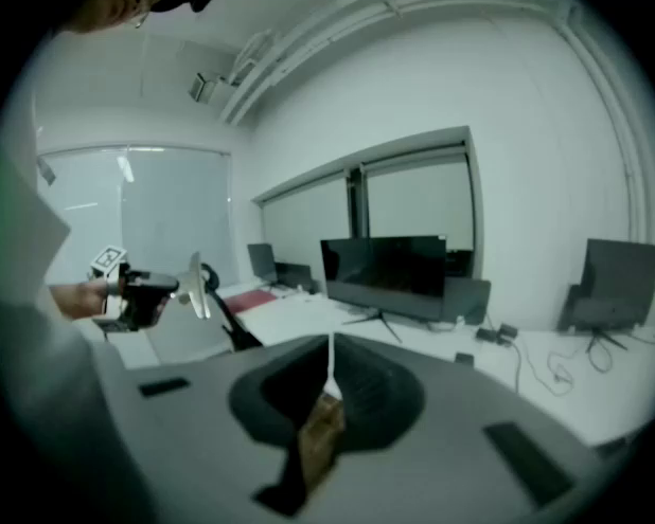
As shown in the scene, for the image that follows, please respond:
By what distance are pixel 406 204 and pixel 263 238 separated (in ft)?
5.76

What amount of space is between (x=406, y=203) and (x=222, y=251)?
6.372ft

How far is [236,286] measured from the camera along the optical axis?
1.70 metres

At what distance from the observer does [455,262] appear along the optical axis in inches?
34.97

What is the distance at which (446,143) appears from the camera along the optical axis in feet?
2.22

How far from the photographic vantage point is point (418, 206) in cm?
90.0

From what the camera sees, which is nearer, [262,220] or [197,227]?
[197,227]

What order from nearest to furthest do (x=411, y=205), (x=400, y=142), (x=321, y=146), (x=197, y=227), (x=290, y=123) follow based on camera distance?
(x=400, y=142)
(x=411, y=205)
(x=321, y=146)
(x=290, y=123)
(x=197, y=227)

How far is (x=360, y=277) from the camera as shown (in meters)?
0.77

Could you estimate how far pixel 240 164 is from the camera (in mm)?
1724

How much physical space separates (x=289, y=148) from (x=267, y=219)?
3.010ft

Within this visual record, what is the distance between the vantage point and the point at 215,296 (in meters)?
0.81

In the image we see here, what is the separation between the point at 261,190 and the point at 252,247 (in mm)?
702

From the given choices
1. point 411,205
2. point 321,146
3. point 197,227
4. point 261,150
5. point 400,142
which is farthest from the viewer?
point 261,150

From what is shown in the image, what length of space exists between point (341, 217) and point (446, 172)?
0.80 m

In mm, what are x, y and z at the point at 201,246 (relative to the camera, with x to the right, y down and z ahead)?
(-1420, -174, 1539)

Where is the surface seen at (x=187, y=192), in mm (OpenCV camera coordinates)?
(-1566, -769, 1356)

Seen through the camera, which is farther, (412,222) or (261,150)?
(261,150)

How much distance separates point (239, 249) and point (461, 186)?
220.2cm

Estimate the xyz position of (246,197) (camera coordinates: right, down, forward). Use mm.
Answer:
(-1041, -825, 1839)

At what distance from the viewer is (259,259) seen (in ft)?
4.92

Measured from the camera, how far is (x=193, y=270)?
298 millimetres

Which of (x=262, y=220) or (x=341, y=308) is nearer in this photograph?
(x=341, y=308)
